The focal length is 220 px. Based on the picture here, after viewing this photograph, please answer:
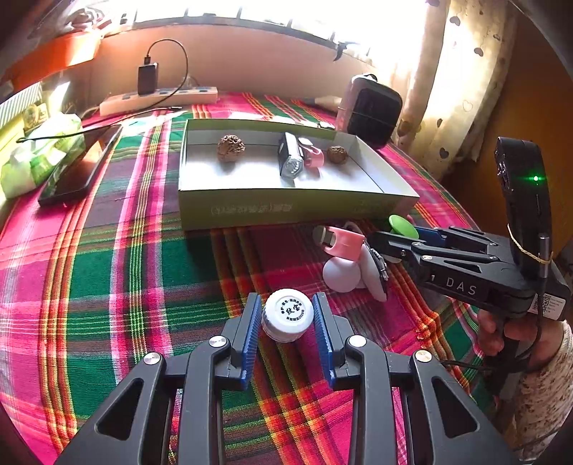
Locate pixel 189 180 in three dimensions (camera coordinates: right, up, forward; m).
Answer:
(-0.090, 0.058, 0.185)

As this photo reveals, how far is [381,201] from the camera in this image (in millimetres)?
196

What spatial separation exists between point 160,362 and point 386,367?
7.9cm

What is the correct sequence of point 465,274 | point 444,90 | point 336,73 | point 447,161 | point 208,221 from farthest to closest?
point 447,161 > point 444,90 > point 336,73 > point 208,221 > point 465,274

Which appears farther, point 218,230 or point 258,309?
point 218,230

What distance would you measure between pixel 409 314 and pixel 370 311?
0.133 feet

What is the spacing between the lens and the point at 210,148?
230 millimetres

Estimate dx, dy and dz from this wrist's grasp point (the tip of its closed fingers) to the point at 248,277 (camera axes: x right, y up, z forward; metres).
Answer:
(-0.025, 0.013, 0.011)

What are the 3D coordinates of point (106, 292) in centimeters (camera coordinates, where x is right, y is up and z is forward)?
(-11.4, -3.1, 10.3)

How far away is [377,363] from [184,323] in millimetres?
101

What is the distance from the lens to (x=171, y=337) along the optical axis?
10.2 centimetres

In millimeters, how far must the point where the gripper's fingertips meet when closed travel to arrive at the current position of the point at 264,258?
37

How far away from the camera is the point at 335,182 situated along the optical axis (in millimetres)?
247

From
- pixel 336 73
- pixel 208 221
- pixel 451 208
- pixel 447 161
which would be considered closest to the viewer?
pixel 208 221

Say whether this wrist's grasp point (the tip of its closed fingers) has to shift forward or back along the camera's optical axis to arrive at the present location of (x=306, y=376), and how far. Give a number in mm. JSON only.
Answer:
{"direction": "back", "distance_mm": 23}

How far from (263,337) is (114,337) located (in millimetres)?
90

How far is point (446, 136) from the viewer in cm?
67.5

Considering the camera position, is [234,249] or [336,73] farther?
[336,73]

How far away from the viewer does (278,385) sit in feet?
0.332

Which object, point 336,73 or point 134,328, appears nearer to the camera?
point 134,328

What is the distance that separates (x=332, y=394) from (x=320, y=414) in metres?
0.014

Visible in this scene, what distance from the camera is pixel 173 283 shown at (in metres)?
0.123

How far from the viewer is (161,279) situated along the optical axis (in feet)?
0.401

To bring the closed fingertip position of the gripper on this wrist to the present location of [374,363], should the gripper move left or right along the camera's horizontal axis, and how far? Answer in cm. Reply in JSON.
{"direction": "right", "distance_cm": 3.1}

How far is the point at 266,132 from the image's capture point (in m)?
0.252

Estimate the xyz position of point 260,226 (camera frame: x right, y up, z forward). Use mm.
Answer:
(-20, 13, 172)

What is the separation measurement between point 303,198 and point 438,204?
0.996 ft
